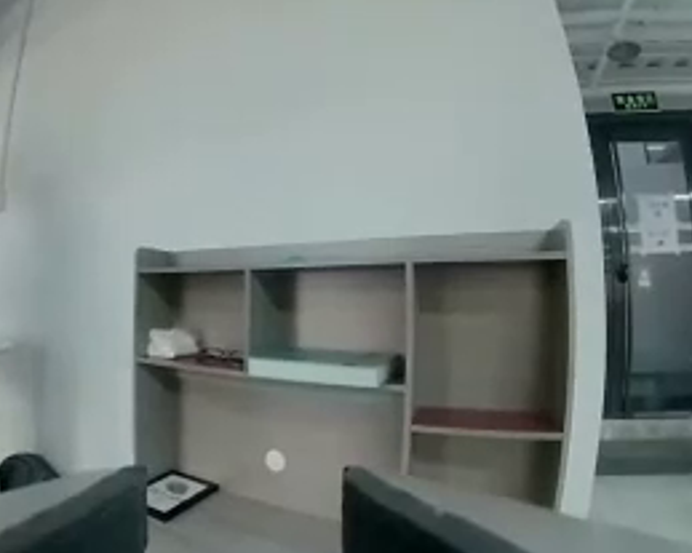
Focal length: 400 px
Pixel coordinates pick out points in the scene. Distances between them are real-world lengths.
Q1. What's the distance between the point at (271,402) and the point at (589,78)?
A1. 3067 millimetres.

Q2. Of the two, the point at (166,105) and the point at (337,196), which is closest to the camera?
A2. The point at (337,196).

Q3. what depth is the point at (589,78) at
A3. 2609 millimetres.

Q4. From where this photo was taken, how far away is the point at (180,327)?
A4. 947 millimetres.

